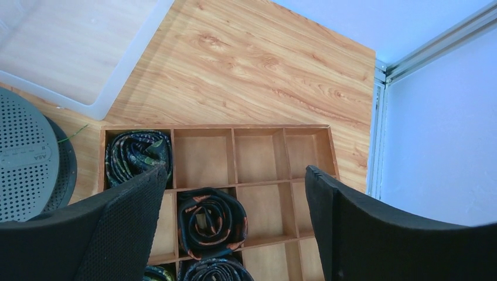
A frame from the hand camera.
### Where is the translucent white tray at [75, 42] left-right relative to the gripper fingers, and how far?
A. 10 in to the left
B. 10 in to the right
A

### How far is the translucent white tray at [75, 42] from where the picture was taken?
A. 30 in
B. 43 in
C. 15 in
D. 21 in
C

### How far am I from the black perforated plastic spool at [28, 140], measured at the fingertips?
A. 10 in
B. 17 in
A

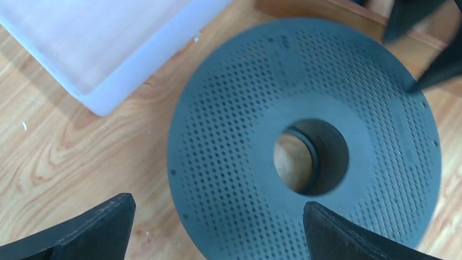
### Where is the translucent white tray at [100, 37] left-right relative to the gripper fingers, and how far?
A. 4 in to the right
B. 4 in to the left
B

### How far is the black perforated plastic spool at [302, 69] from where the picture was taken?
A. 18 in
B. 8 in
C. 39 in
B

